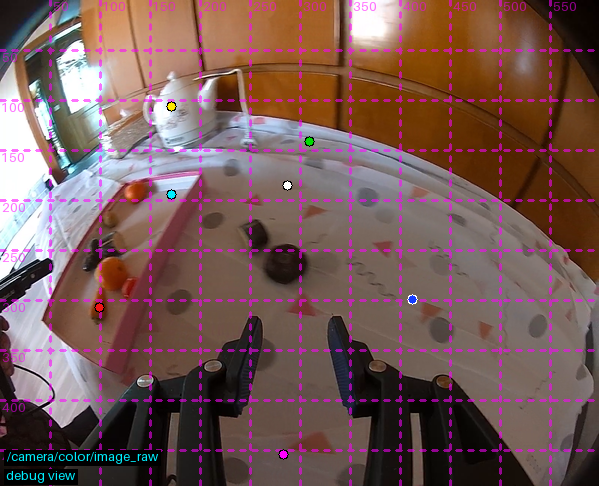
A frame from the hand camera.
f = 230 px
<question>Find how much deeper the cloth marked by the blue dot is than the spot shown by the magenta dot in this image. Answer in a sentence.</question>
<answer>The difference in camera distance, the cloth marked by the blue dot minus the spot shown by the magenta dot, is 85 mm.</answer>
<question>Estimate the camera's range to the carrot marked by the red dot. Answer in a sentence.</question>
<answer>Seen from the camera, the carrot marked by the red dot lies at a depth of 195 mm.</answer>
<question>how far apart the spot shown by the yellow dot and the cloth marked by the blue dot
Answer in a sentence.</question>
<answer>Between the spot shown by the yellow dot and the cloth marked by the blue dot, the distance is 561 mm.</answer>
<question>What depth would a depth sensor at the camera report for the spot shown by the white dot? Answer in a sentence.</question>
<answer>The camera sees the spot shown by the white dot at a depth of 331 mm.</answer>
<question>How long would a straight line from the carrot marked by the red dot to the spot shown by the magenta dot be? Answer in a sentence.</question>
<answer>The segment joining the carrot marked by the red dot and the spot shown by the magenta dot has a length of 250 mm.</answer>
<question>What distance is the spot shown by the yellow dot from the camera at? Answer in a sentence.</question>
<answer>The spot shown by the yellow dot lies at roughly 361 mm from the camera.</answer>
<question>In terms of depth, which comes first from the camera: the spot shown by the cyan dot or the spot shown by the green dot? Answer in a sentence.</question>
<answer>Of the spot shown by the cyan dot and the spot shown by the green dot, the shallower in depth is the spot shown by the cyan dot.</answer>
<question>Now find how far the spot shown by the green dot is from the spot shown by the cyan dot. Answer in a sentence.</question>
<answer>Between the spot shown by the cyan dot and the spot shown by the green dot, the distance is 271 mm.</answer>
